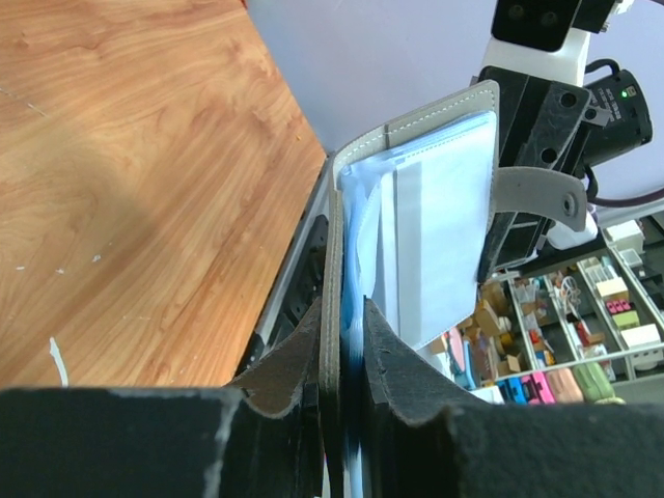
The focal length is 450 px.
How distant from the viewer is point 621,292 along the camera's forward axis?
165.87 inches

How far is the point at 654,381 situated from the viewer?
3.90 meters

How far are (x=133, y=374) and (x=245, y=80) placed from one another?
39.8 centimetres

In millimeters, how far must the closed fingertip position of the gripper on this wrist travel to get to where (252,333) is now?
268

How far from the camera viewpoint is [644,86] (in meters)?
0.64

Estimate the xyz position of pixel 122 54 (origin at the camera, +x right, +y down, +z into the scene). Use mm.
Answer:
(-168, -157, 366)

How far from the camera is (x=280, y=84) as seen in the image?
2.159 feet

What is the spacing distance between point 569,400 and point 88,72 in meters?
4.40

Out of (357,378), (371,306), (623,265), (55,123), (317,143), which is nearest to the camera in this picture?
(357,378)

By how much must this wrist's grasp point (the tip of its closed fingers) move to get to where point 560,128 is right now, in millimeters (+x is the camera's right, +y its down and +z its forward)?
(114, -81, 77)

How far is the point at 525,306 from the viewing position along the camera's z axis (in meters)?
4.58

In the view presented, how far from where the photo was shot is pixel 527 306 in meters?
4.57

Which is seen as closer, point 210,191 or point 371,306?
point 371,306

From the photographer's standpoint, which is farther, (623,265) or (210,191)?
(623,265)

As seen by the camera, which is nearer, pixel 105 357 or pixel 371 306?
pixel 371 306

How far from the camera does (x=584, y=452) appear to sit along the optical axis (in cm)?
3.1

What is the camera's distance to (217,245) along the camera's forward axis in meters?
0.39

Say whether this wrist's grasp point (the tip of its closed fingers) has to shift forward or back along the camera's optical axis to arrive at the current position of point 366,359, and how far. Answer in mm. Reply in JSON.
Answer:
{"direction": "back", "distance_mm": 57}

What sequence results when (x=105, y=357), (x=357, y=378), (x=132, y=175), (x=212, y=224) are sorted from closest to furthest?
1. (x=357, y=378)
2. (x=105, y=357)
3. (x=132, y=175)
4. (x=212, y=224)

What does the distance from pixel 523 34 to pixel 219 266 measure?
0.28m

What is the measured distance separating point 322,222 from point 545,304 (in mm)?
4520

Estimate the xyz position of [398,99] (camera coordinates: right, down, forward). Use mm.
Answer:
(108, -241, 719)

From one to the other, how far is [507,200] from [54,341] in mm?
242

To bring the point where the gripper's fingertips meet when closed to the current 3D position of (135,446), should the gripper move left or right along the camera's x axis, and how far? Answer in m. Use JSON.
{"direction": "left", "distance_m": 0.018}

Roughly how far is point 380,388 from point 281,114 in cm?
58.6

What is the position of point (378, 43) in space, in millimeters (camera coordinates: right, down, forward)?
(71, -312, 678)

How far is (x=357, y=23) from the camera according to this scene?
66.7cm
